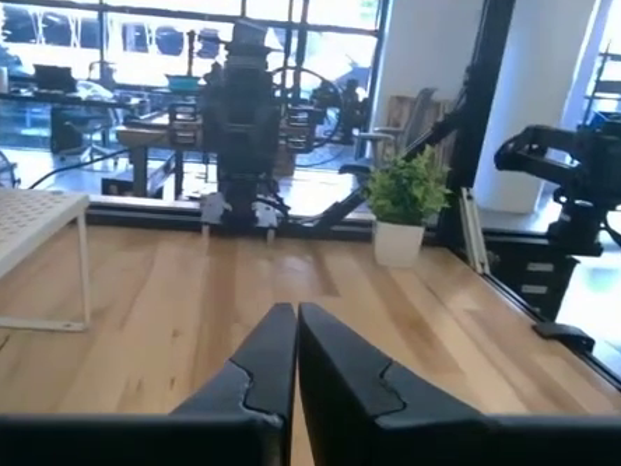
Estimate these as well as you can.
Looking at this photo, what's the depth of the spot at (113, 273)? 549 mm.
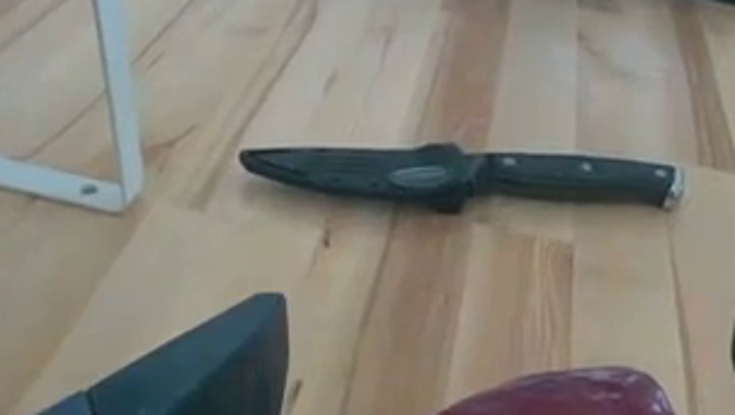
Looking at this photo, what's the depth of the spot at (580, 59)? 455 mm.
